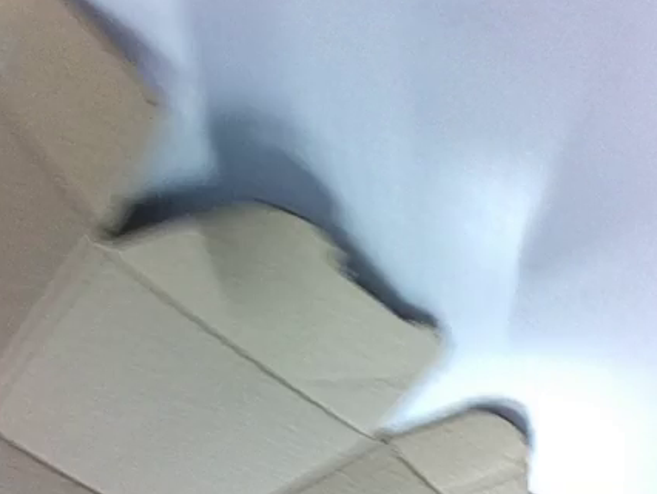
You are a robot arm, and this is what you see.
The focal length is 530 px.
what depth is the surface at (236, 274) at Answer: 12.8 centimeters
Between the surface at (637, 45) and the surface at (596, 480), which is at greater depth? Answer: the surface at (596, 480)
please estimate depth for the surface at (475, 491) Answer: 16.4 centimeters
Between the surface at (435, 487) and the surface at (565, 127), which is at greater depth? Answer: the surface at (435, 487)
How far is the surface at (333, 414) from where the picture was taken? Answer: 15.5 centimeters
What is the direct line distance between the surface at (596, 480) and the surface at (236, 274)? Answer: 13.1 centimeters
